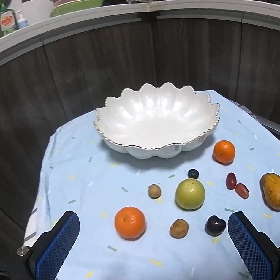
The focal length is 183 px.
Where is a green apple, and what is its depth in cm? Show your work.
Position in the image: (190, 194)
Endpoints: (190, 178), (190, 209)
Apparent span = 209 - 178 = 31 px
Real span ≈ 4.8 cm
Depth = focal length * real span / apparent span = 183 * 4.8 / 31 = 28.3 cm
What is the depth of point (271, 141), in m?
0.368
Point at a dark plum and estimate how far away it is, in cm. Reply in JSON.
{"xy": [215, 225], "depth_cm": 23.5}
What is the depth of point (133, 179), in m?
0.340
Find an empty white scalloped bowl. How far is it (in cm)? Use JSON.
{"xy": [155, 125], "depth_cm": 45.0}
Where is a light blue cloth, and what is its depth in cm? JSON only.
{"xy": [125, 271], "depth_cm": 21.5}
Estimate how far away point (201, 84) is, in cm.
63.5
